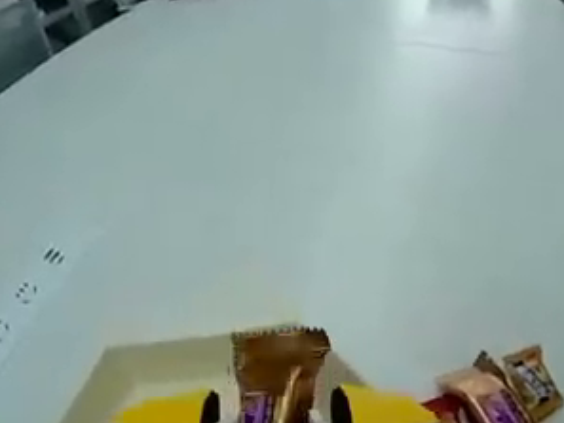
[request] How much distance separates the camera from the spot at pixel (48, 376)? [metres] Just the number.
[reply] 0.223
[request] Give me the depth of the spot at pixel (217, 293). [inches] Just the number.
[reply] 10.4
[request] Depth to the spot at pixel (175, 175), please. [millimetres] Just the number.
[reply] 366
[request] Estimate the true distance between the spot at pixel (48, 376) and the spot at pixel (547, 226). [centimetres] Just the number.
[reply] 38.0
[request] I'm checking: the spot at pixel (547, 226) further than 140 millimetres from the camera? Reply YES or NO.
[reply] YES
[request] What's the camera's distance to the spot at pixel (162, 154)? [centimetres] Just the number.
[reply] 39.6
